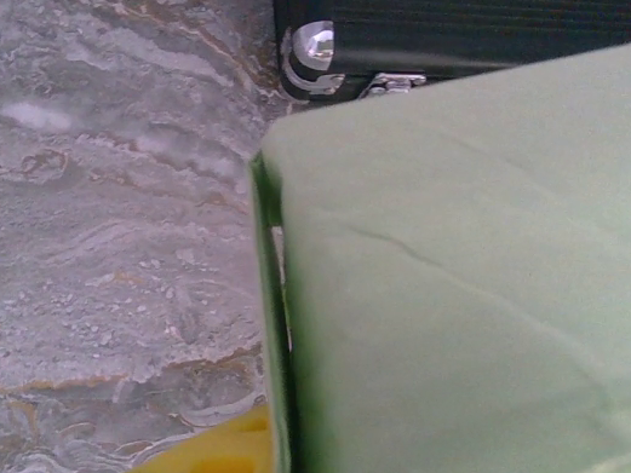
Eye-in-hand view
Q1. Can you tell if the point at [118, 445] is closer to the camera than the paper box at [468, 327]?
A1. no

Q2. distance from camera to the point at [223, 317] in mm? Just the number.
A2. 246

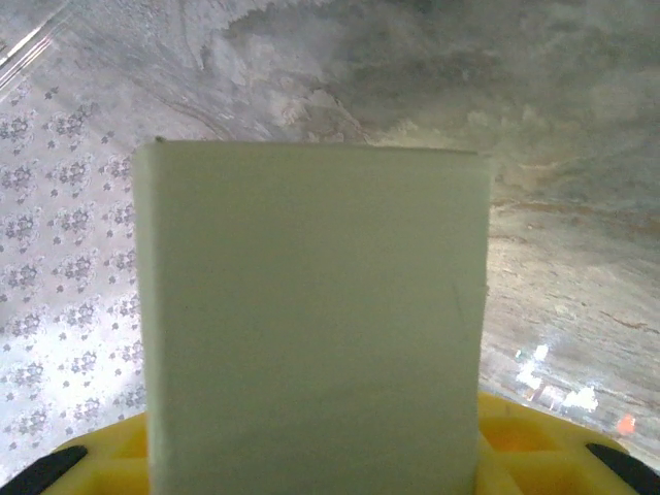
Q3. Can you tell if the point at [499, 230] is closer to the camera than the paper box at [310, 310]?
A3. no

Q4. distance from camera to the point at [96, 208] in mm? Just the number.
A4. 744

